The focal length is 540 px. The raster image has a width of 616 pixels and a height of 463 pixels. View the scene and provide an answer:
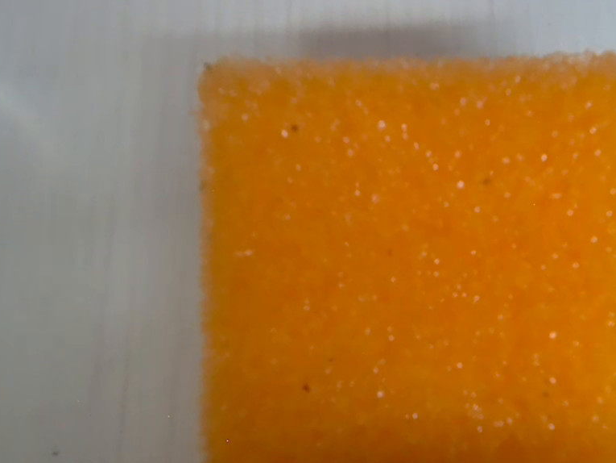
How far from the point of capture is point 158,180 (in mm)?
135

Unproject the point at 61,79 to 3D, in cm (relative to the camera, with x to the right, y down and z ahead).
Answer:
(-5.4, -3.1, 14.8)

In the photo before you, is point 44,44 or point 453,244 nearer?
point 453,244

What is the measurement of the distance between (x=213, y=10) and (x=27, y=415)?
0.309ft

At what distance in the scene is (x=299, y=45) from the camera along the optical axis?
139 millimetres

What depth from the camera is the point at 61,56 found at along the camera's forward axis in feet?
0.49

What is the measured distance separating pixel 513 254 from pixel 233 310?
4.1 centimetres

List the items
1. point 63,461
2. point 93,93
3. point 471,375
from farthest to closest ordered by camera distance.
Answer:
point 93,93 > point 63,461 > point 471,375

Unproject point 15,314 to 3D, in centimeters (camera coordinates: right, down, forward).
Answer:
(-5.9, 1.8, 13.1)

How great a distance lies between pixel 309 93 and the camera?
8.5 centimetres

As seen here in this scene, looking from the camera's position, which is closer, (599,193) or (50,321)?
(599,193)

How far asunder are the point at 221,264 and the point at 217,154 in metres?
0.01

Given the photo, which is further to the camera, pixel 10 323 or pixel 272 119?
pixel 10 323

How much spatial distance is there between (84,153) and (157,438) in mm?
63

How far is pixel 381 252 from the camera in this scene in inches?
3.09

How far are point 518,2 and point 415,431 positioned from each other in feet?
0.34

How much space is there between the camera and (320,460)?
75 mm

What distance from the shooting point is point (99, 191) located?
13.7cm

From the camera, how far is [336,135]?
3.27 inches

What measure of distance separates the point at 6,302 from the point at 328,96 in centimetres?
8.8

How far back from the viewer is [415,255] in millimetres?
77

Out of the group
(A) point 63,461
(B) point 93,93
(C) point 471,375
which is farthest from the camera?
(B) point 93,93

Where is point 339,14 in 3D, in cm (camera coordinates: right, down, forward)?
(0.9, -4.8, 14.0)
